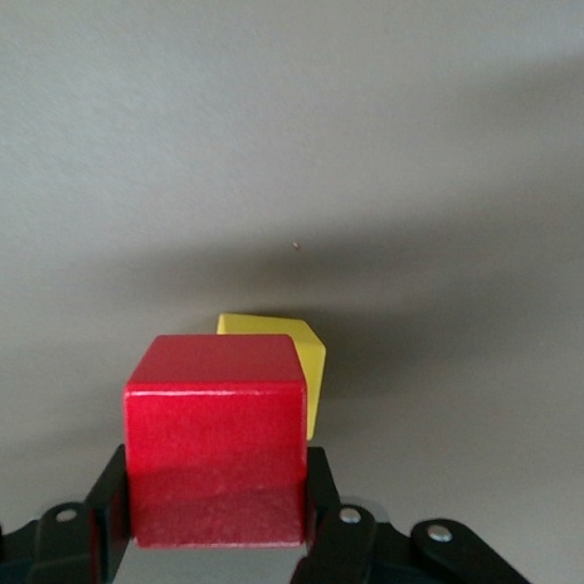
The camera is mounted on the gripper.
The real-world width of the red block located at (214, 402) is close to 2.0 in.
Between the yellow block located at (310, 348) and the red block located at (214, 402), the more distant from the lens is the yellow block.
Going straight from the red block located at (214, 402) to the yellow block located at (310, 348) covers 4.4 in.
